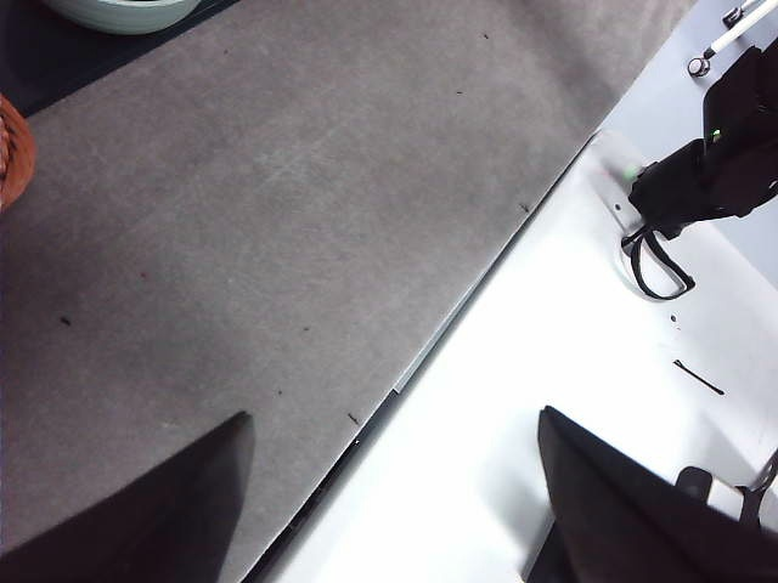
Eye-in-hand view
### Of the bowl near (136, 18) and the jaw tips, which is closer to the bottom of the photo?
the jaw tips

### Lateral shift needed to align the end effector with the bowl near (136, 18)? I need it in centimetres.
left: 14.3

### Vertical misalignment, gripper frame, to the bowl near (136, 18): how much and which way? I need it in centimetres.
up: 10.5

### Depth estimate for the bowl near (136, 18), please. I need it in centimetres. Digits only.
30.2

